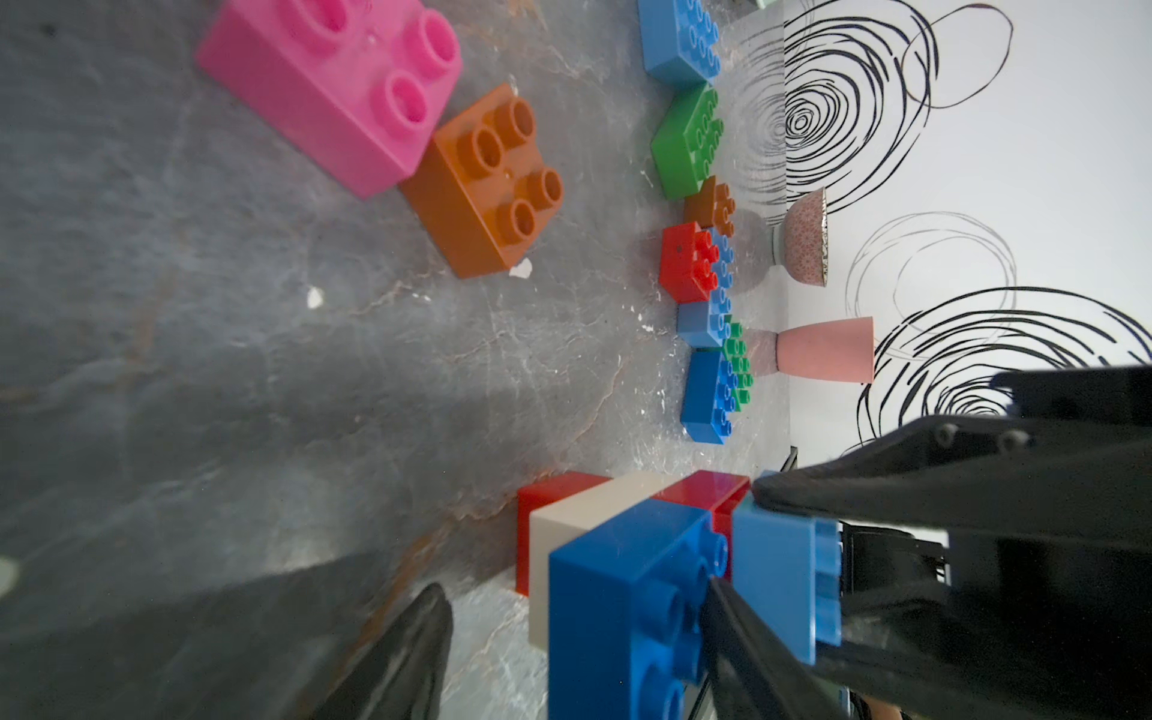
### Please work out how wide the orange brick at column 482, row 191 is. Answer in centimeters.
about 4 cm

